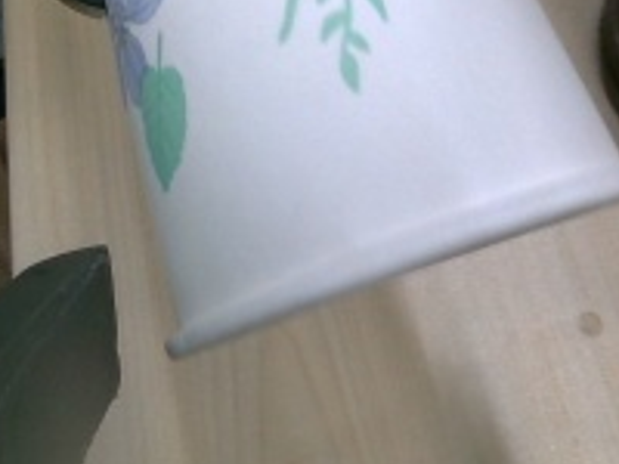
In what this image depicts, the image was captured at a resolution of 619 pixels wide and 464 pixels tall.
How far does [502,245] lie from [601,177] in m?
0.115

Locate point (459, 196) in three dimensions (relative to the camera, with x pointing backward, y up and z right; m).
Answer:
(-0.060, 0.003, 0.013)

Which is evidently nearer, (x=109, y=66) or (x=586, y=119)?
(x=586, y=119)

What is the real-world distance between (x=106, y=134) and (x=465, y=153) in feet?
0.547

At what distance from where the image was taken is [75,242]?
7.67 inches

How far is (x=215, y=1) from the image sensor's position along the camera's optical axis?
7.1 centimetres

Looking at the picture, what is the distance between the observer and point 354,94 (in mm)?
64

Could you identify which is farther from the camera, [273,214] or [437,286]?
[437,286]

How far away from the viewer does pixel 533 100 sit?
0.068 metres

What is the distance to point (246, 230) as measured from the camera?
0.064m

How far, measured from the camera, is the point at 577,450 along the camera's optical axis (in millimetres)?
157

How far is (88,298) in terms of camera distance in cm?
7.5

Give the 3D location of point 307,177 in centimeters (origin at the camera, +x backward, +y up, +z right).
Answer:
(-6.2, 0.5, 0.0)

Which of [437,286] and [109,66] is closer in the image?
[437,286]

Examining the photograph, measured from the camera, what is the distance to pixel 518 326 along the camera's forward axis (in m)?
0.170

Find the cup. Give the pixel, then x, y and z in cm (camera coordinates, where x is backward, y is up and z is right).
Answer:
[341, 72], at (-6.5, 1.5, 0.3)

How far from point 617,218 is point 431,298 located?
54 mm

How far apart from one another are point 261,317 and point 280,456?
0.114 metres
